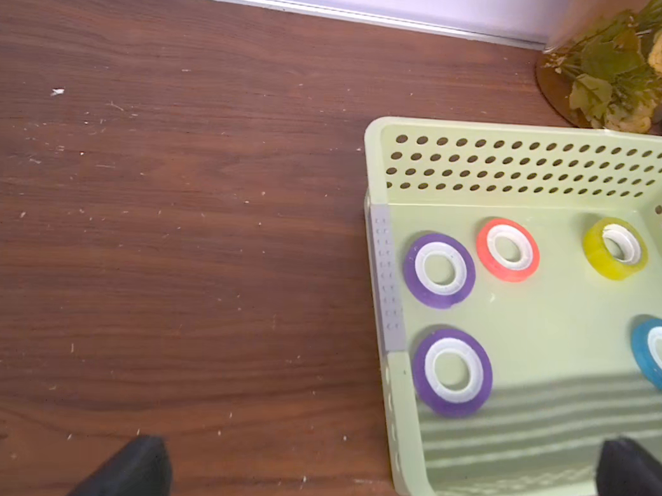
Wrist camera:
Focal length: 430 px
closer to gripper tips (the yellow roll located at (615, 268), the purple tape roll located at (455, 402)) ... the purple tape roll
